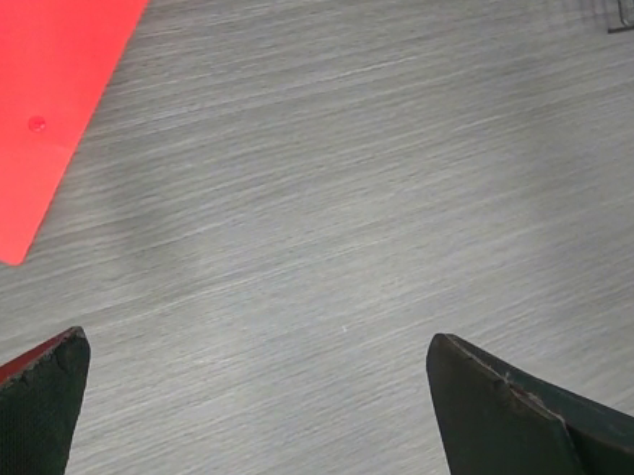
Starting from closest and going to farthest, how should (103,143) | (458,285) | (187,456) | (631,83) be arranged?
(103,143) → (187,456) → (458,285) → (631,83)

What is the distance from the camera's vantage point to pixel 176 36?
0.32 metres

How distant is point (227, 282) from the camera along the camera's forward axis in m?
0.34

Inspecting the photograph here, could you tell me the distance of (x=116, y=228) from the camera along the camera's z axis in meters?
0.31

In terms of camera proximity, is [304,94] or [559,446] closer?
[559,446]

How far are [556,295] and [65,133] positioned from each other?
0.35m

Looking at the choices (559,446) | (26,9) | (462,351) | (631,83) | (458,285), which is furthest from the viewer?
(631,83)

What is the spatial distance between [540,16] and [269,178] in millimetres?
231

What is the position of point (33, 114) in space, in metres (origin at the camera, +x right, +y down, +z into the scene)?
(-0.146, -0.063, 0.285)

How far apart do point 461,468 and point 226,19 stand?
0.29 meters

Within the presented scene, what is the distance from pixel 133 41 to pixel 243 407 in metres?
0.22

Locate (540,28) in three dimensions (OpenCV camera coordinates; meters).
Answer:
(0.156, -0.147, 0.417)

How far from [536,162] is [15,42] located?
0.34 metres

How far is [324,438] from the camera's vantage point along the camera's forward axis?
14.35 inches

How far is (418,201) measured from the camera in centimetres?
38.5

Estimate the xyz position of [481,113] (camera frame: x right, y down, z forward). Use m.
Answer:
(0.112, -0.084, 0.401)

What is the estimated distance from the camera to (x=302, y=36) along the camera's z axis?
351mm

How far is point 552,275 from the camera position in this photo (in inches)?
16.92

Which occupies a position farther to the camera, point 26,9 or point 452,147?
point 452,147

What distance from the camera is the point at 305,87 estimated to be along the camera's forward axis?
0.35 meters

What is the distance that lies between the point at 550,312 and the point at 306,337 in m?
0.19

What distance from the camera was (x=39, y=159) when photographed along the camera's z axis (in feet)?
0.95

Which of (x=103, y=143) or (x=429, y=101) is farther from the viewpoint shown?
(x=429, y=101)
